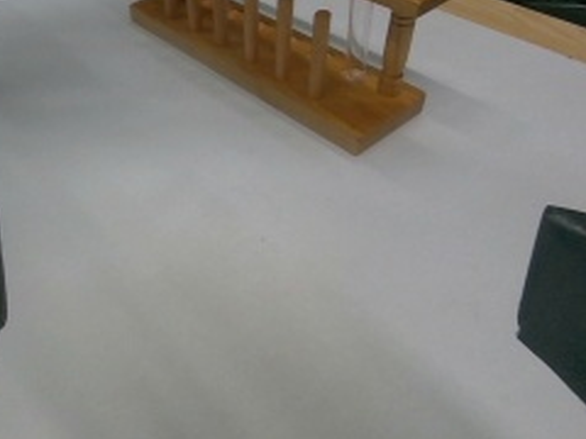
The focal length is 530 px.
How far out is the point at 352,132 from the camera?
0.319 metres

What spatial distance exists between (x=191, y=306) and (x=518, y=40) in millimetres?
338

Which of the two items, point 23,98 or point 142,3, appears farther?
point 142,3

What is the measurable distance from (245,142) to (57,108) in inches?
5.27

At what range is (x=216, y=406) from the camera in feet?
0.704

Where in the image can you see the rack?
(301, 37)

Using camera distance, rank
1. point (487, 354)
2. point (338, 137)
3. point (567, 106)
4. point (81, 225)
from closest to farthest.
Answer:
point (487, 354), point (81, 225), point (338, 137), point (567, 106)

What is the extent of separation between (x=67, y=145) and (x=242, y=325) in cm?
16.8

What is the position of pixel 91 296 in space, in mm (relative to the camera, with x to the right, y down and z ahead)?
(-96, 37, 243)

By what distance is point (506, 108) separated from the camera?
14.53 inches

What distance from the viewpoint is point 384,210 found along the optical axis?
29.7 centimetres

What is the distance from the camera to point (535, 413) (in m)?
0.227

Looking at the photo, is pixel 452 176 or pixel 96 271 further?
pixel 452 176

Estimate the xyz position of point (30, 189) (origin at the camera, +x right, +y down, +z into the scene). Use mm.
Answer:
(-151, -17, 286)

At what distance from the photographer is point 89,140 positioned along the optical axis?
0.320m

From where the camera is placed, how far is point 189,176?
30.4 cm

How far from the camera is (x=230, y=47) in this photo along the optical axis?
378 mm
